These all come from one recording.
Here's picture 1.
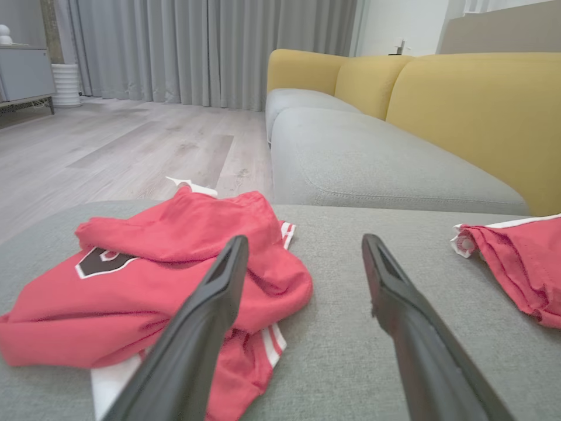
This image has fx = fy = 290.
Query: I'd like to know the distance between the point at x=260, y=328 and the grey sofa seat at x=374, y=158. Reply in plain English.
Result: About 60 centimeters.
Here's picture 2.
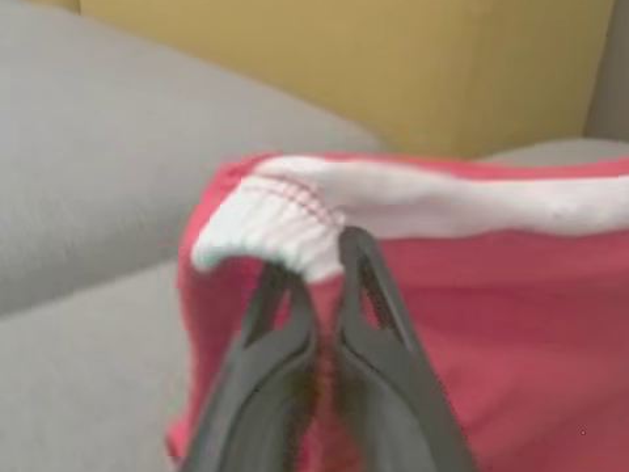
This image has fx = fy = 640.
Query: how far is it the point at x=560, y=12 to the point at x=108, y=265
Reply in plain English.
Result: About 58 centimeters, straight-line.
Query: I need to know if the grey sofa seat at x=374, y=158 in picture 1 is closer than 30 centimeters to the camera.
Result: Nope
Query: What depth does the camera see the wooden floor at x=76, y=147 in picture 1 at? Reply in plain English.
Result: Roughly 176 centimeters.
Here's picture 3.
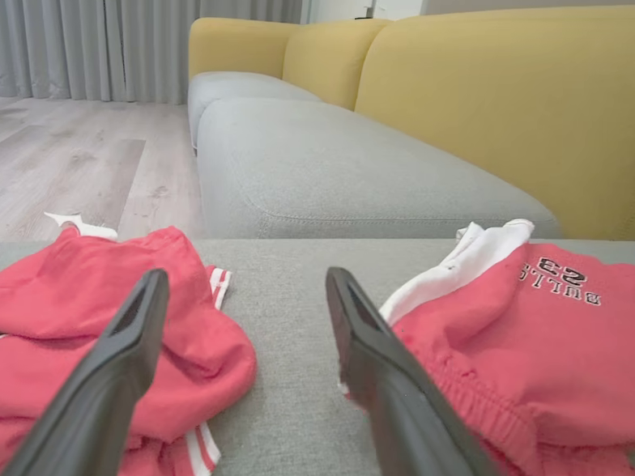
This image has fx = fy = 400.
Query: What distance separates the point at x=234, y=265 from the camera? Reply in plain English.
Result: Close to 33 centimeters.
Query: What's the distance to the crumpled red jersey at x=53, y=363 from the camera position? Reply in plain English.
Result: That's 15 centimeters.
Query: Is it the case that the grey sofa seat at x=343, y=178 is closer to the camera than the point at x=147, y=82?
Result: Yep
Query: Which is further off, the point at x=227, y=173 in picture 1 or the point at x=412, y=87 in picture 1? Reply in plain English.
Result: I'd go with the point at x=227, y=173 in picture 1.
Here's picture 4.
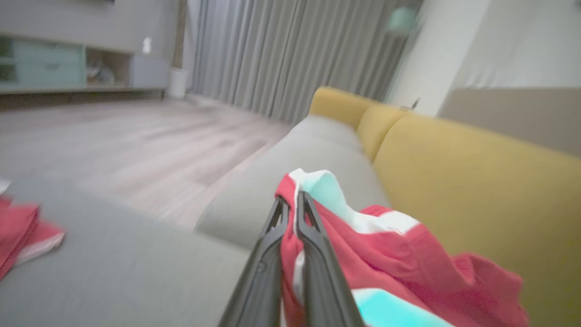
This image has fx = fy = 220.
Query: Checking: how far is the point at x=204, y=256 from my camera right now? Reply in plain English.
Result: I'd estimate 34 centimeters.
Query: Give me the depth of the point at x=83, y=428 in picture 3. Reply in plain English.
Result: The depth is 5 centimeters.
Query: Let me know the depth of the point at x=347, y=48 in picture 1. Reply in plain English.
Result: About 336 centimeters.
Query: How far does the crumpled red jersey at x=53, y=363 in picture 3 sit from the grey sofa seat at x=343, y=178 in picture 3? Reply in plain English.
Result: It's about 56 centimeters.
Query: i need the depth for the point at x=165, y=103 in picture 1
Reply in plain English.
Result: 347 centimeters or so.
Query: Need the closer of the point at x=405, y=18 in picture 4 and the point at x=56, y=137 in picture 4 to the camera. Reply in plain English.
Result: The point at x=56, y=137 in picture 4 is closer.
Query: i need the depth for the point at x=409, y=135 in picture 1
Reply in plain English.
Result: It's roughly 105 centimeters from the lens.
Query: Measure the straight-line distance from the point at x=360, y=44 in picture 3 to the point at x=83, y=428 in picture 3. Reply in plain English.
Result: About 175 centimeters, straight-line.
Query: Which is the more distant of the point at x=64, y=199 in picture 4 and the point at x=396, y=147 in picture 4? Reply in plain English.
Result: The point at x=396, y=147 in picture 4 is the more distant one.
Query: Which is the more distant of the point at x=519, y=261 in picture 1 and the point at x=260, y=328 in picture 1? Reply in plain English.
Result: That would be the point at x=519, y=261 in picture 1.
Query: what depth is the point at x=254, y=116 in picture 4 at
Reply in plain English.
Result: 341 centimeters.
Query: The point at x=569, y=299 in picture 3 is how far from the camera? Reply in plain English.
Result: Close to 30 centimeters.
